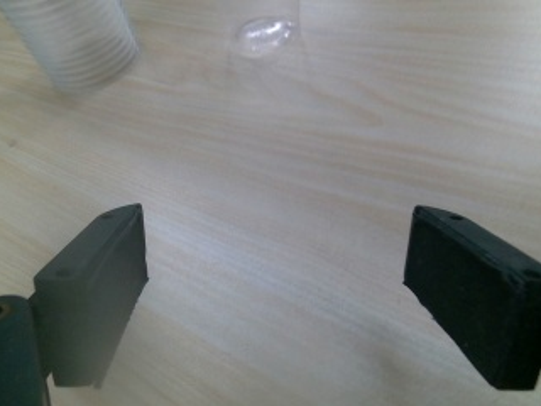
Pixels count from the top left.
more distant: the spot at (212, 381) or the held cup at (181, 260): Not in this picture.
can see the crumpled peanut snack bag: No.
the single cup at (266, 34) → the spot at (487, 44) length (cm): 13
